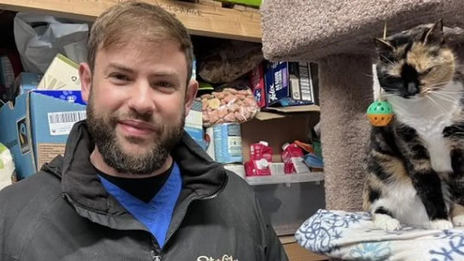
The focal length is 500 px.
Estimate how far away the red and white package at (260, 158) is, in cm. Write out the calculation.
Endpoints: (259, 141), (259, 175)
Real span ~ 11.5 cm
Span in pixels = 175 - 141 = 34 px
Distance from the camera = focal length * real span / span in pixels = 500 * 11.5 / 34 = 169.1 cm
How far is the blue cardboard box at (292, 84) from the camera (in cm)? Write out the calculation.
Endpoints: (264, 84), (313, 84)
Real span ~ 15.9 cm
Span in pixels = 313 - 264 = 49 px
Distance from the camera = focal length * real span / span in pixels = 500 * 15.9 / 49 = 162.2 cm
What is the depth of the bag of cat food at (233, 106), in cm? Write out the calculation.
Endpoints: (202, 112), (258, 105)
Real span ~ 18.4 cm
Span in pixels = sqrt((258 - 202)**2 + (112 - 105)**2) = 56 px
Distance from the camera = focal length * real span / span in pixels = 500 * 18.4 / 56 = 164.3 cm
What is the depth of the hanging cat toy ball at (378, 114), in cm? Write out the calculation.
Endpoints: (366, 113), (393, 113)
Real span ~ 4.5 cm
Span in pixels = 393 - 366 = 27 px
Distance from the camera = focal length * real span / span in pixels = 500 * 4.5 / 27 = 83.3 cm
